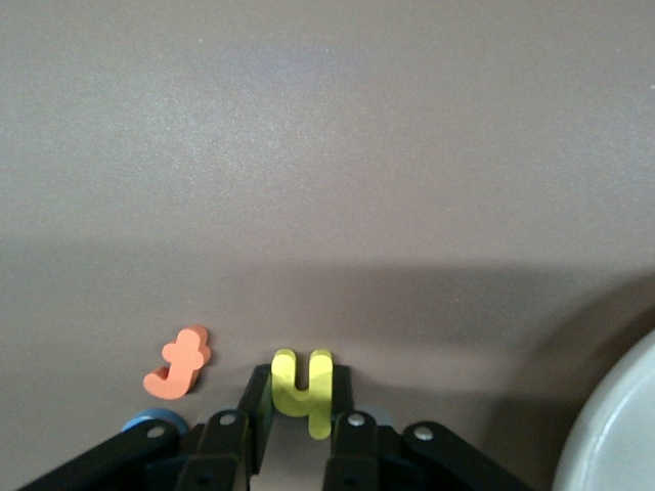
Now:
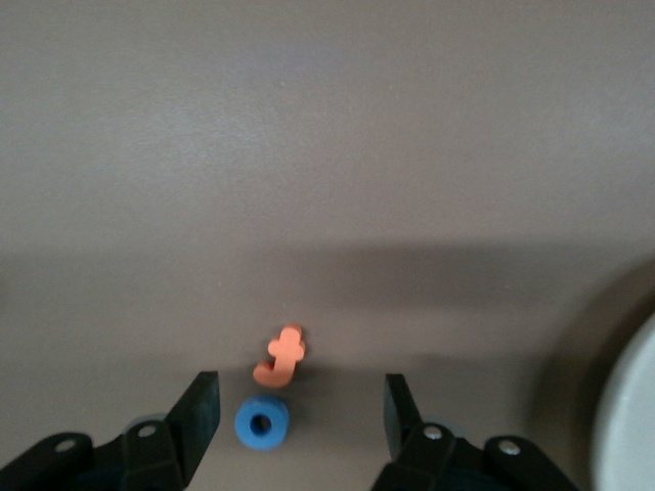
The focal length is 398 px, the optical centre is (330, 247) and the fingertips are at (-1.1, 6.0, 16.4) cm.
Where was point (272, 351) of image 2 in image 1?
[167, 355]
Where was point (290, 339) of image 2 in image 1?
[188, 342]
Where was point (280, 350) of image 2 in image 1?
[175, 355]
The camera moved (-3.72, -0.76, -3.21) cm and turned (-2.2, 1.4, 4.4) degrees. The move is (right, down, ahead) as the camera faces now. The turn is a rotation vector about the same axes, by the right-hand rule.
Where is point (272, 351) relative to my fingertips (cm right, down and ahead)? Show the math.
Match in image 1: (167, 355)
Lens distortion: small
With the camera's turn undone = (167, 355) rotated by (2.2, -1.4, -4.4) degrees = (166, 352)
Parallax in x = 166 − 272 = -106 px
Pixels from centre = 166 − 330 = -164 px
Depth = (focal length × move right − pixels from centre × move ahead) ÷ parallax = (398 × (-3.72) − (-164) × (-3.21)) ÷ (-106) = (-1480.56 − 526.44) ÷ (-106) = -2007 ÷ (-106) = 18.9 cm
Right of the camera = (x − centre x) × depth ÷ focal length = (272 − 330) × 18.9 ÷ 398 = -2.8 cm
Down from the camera = (y − centre y) × depth ÷ focal length = (351 − 247) × 18.9 ÷ 398 = 4.9 cm
Offset = (right, down, depth) − fingertips = (-2.8, 4.9, 18.9) − (-1.1, 6.0, 16.4) = (-1.7, -1.1, 2.5) cm
Would closing now pinch that exact spot? no
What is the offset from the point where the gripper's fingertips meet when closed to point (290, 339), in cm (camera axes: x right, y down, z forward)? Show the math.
Match in image 1: (188, 342)
Lens distortion: small
With the camera's turn undone = (188, 342) rotated by (2.2, -1.4, -4.4) degrees = (185, 338)
Parallax in x = 185 − 290 = -105 px
Pixels from centre = 185 − 330 = -145 px
Depth = (focal length × move right − pixels from centre × move ahead) ÷ parallax = (398 × (-3.72) − (-145) × (-3.21)) ÷ (-105) = (-1480.56 − 465.45) ÷ (-105) = -1946.01 ÷ (-105) = 18.5 cm
Right of the camera = (x − centre x) × depth ÷ focal length = (290 − 330) × 18.5 ÷ 398 = -1.9 cm
Down from the camera = (y − centre y) × depth ÷ focal length = (339 − 247) × 18.5 ÷ 398 = 4.3 cm
Offset = (right, down, depth) − fingertips = (-1.9, 4.3, 18.5) − (-1.1, 6.0, 16.4) = (-0.8, -1.7, 2.1) cm
Would closing now pinch that exact spot? no
